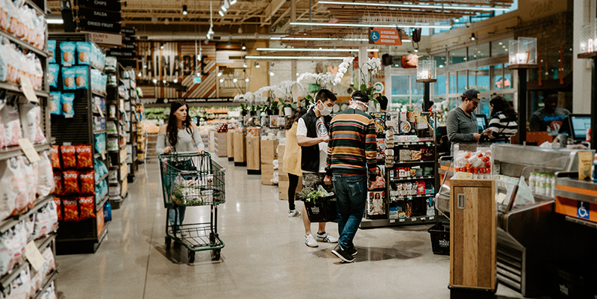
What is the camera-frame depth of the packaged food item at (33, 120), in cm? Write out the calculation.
Edge pixels: (28, 102), (36, 143)
Physical span across the line of sight ≈ 25.5 cm
Apparent span = sqrt((36 - 28)^2 + (143 - 102)^2) = 42 px
Focal length ≈ 470 px
Distance from the camera = focal length * physical span / apparent span = 470 * 25.5 / 42 = 285.4 cm
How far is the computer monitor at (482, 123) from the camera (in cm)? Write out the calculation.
Edge pixels: (478, 114), (481, 132)
Physical span across the line of sight ≈ 29.2 cm
Apparent span = sqrt((481 - 478)^2 + (132 - 114)^2) = 18 px
Distance from the camera = focal length * physical span / apparent span = 470 * 29.2 / 18 = 762.4 cm
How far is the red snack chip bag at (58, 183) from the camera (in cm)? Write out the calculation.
Edge pixels: (57, 171), (59, 195)
Physical span across the line of sight ≈ 25.9 cm
Apparent span = sqrt((59 - 57)^2 + (195 - 171)^2) = 24 px
Distance from the camera = focal length * physical span / apparent span = 470 * 25.9 / 24 = 507.2 cm
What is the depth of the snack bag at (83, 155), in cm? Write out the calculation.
Edge pixels: (83, 144), (83, 168)
Physical span across the line of sight ≈ 26.8 cm
Apparent span = 168 - 144 = 24 px
Distance from the camera = focal length * physical span / apparent span = 470 * 26.8 / 24 = 524.8 cm
